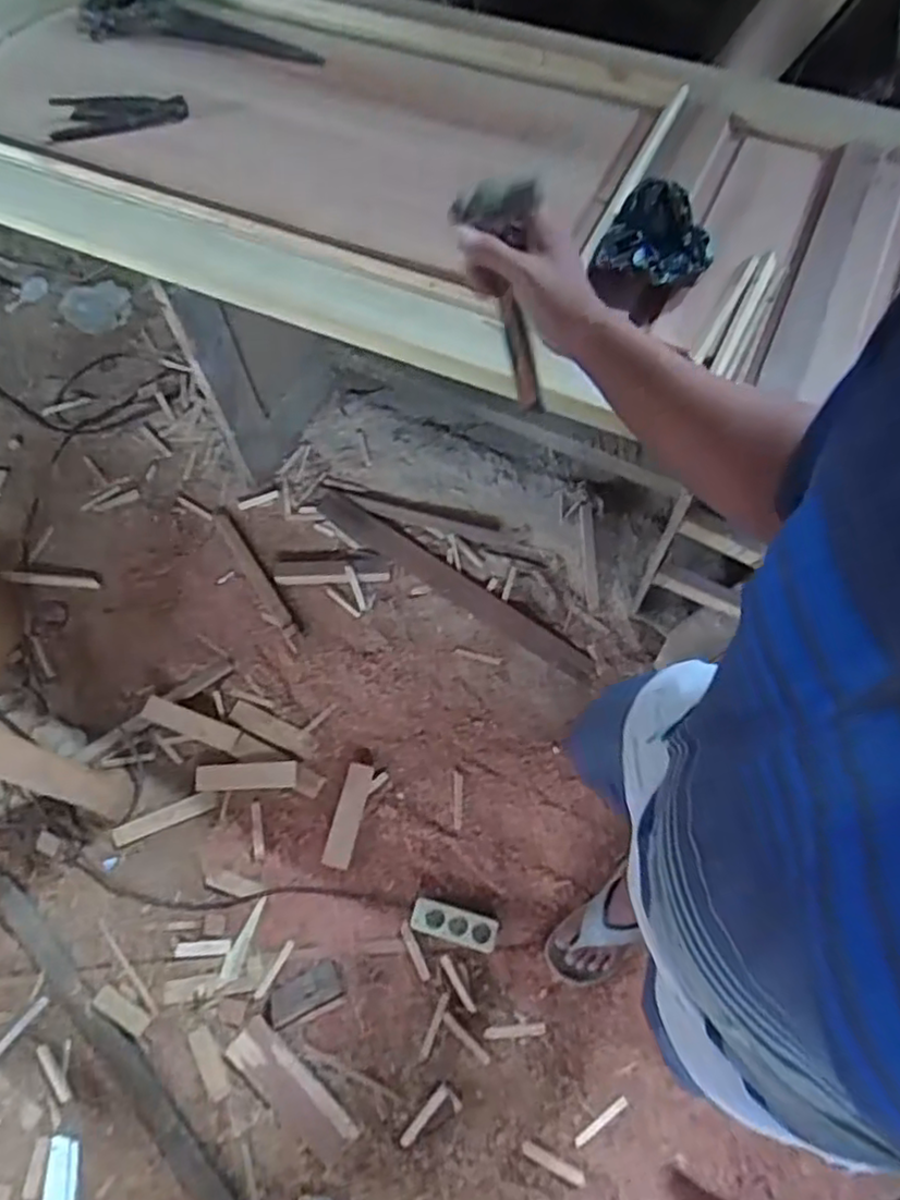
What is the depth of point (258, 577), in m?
1.68
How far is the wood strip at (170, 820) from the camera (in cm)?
145.0
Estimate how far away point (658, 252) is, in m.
0.94
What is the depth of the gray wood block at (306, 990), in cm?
136.3
